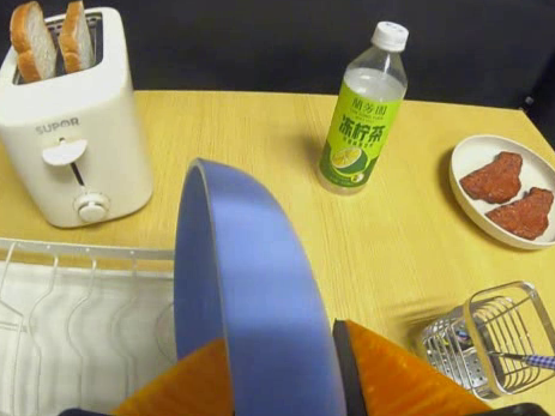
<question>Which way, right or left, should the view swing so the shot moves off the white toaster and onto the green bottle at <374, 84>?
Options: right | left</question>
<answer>right</answer>
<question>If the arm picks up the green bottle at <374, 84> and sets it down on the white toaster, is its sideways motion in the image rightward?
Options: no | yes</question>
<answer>no</answer>
